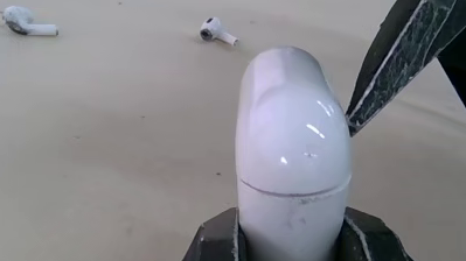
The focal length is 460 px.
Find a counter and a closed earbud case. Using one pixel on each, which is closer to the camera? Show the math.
Counter: at (51, 218), depth ≈ 15.7 cm
Closed earbud case: at (291, 146), depth ≈ 7.3 cm
Compare the depths: 7.3 < 15.7
Answer: closed earbud case
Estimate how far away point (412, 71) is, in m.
0.093
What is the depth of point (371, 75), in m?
0.093
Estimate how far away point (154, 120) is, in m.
0.221
